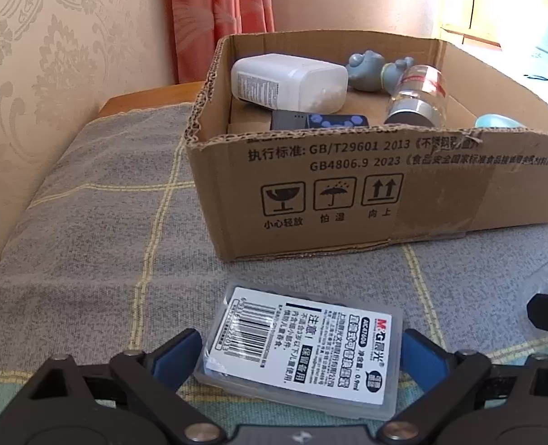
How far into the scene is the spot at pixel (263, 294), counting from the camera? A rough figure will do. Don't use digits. Sixteen centimetres.
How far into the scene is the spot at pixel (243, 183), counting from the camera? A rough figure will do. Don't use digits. Fifteen centimetres.
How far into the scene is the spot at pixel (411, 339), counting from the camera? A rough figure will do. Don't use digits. Twelve centimetres.
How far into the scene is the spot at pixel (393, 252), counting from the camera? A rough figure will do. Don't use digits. Nineteen centimetres.
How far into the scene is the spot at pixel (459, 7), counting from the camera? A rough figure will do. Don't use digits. Ninety-four centimetres.
